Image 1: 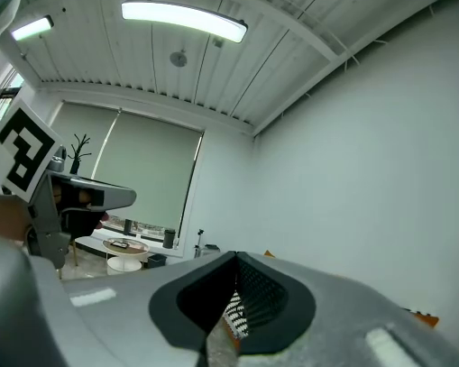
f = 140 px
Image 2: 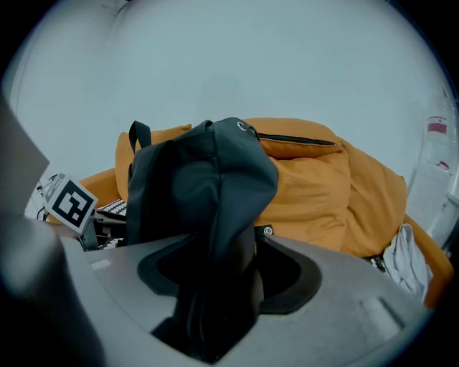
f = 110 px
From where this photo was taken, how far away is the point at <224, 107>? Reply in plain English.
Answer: It's 1.3 ft away.
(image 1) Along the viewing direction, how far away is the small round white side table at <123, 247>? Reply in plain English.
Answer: Around 4.0 ft.
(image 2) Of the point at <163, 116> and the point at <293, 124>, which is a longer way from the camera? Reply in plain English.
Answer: The more distant is the point at <163, 116>.
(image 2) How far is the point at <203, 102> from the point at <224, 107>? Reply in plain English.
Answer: It's about 0.3 ft.
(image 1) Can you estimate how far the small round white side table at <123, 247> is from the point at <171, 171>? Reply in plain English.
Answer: Estimated: 4.4 ft.
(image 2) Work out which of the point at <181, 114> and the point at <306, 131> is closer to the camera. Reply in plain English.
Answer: The nearer one is the point at <306, 131>.
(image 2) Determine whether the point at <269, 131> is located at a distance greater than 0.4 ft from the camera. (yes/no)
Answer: Yes.
